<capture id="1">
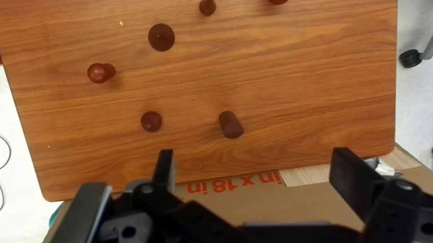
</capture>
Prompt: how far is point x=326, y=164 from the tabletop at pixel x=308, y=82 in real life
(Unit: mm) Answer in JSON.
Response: {"estimate_mm": 148}

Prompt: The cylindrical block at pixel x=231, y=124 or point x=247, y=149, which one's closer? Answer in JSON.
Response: {"estimate": "cylindrical block at pixel x=231, y=124"}

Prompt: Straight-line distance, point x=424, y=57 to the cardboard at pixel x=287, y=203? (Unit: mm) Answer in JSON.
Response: {"estimate_mm": 1062}

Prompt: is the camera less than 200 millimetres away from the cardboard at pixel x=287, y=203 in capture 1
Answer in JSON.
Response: {"estimate": false}

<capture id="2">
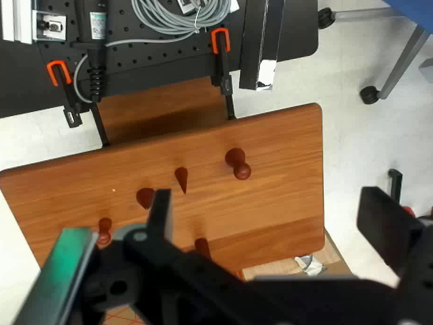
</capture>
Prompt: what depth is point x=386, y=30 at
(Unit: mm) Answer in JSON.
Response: {"estimate_mm": 1353}

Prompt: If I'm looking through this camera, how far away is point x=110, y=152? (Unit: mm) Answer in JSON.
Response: {"estimate_mm": 610}

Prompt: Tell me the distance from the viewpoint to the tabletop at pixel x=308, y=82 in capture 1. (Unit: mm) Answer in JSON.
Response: {"estimate_mm": 467}

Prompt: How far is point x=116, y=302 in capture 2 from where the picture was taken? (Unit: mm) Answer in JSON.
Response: {"estimate_mm": 111}

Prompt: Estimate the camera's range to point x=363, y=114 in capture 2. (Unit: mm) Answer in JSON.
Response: {"estimate_mm": 1500}

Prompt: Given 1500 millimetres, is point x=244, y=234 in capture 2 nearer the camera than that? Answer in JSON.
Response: {"estimate": true}

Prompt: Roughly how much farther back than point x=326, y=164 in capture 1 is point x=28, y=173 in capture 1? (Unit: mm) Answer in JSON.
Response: {"estimate_mm": 743}

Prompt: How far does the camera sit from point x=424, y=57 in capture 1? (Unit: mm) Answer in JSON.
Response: {"estimate_mm": 1155}

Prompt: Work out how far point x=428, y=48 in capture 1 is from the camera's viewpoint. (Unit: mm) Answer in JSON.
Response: {"estimate_mm": 1145}

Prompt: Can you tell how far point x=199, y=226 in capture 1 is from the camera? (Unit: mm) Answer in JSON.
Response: {"estimate_mm": 85}

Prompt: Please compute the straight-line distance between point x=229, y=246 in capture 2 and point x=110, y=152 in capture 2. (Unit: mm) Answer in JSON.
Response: {"estimate_mm": 327}

